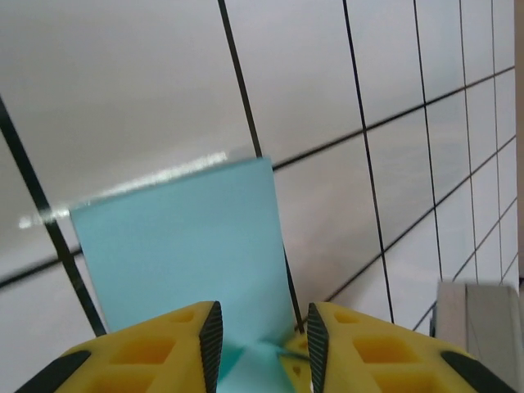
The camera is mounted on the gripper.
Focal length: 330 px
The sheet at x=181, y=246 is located 6.7 centimetres from the end effector's fingertips.
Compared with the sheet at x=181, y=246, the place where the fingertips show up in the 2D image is lower.
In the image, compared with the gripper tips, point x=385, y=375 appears lower.
